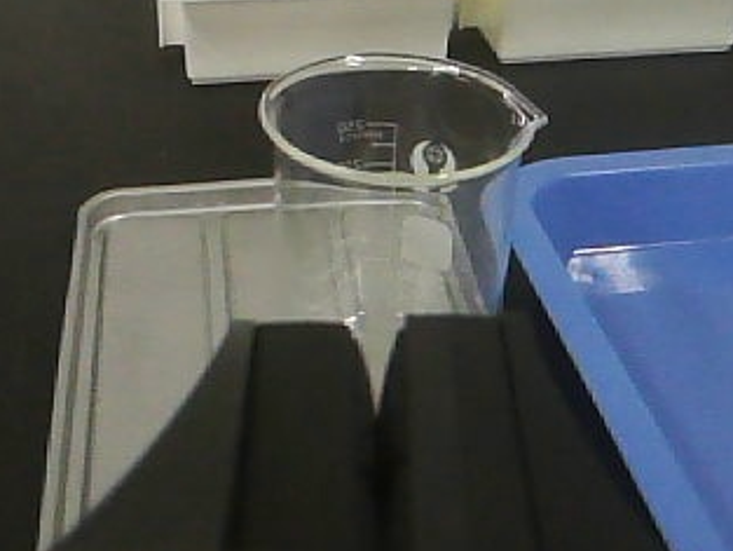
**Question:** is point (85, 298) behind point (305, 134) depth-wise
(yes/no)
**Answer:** yes

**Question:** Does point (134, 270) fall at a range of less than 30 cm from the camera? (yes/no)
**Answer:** no

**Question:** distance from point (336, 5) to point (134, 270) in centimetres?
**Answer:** 18.0 cm

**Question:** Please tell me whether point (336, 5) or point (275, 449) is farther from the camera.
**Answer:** point (336, 5)

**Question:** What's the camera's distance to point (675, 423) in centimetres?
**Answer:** 36.5 cm

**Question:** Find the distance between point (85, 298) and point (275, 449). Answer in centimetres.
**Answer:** 32.3 cm

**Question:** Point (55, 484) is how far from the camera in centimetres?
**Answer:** 33.4 cm

